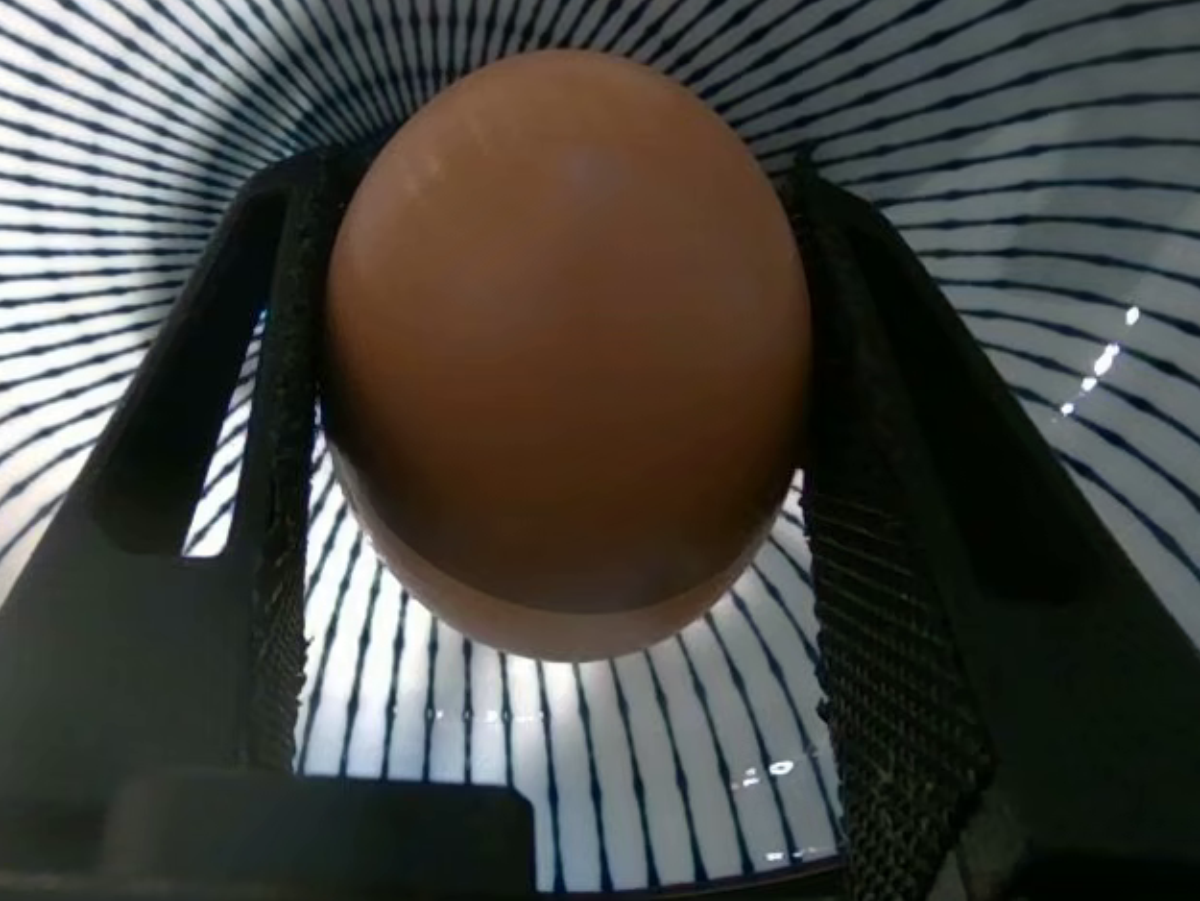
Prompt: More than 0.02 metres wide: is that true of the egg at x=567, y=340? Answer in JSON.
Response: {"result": true}

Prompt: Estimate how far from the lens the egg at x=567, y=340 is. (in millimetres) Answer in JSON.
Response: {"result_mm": 98}

